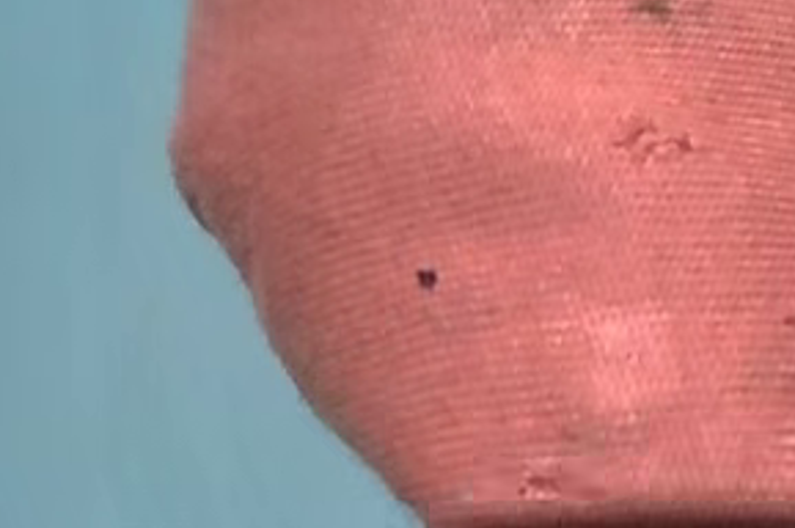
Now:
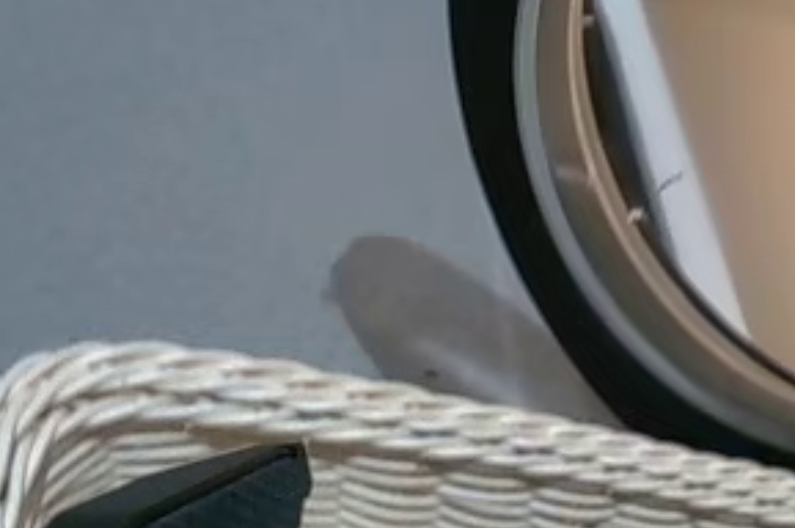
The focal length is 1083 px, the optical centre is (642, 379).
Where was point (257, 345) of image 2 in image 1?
hidden
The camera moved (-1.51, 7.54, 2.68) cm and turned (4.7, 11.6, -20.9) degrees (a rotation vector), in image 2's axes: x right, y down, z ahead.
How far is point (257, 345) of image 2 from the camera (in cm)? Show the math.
Same point in image 1: hidden, so can't triangulate
Depth ≈ 67.5 cm
